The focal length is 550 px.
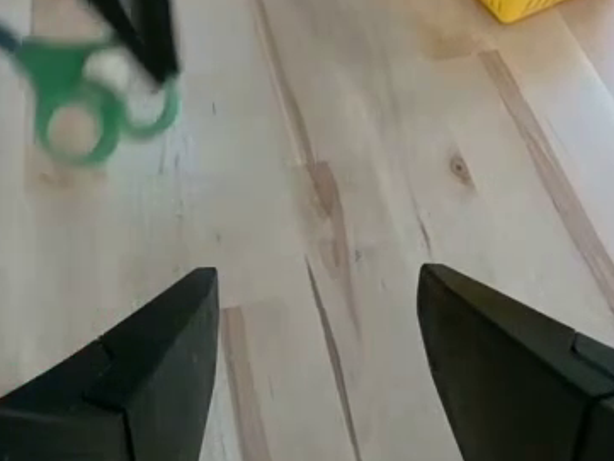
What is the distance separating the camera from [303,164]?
278 mm

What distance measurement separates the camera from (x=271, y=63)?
30.7cm

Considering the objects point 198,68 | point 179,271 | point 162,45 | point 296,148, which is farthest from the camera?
point 198,68

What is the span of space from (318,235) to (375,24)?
0.14 m

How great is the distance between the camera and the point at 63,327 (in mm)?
242

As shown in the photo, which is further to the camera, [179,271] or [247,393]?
[179,271]

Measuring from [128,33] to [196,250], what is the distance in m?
0.11

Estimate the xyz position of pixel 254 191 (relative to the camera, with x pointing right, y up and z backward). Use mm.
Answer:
(-26, 19, -271)

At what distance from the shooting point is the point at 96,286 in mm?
250

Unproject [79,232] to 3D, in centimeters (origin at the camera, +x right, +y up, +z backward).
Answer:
(-11.0, -0.1, -26.2)

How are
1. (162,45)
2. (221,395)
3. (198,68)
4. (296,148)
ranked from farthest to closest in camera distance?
1. (198,68)
2. (296,148)
3. (221,395)
4. (162,45)

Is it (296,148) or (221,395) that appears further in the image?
(296,148)

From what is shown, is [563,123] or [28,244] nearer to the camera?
[28,244]

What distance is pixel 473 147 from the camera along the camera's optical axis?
281mm

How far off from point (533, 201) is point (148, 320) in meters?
0.23

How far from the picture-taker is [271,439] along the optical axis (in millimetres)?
222

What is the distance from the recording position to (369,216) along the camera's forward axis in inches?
10.43

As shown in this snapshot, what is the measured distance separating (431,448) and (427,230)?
94mm

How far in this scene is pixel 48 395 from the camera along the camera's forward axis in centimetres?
6.0

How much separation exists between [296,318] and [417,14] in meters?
0.20

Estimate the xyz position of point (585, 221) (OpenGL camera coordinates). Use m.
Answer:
(0.128, 0.004, -0.262)

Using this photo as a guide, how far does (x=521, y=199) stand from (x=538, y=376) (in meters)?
0.21

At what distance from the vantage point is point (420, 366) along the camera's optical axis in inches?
9.23
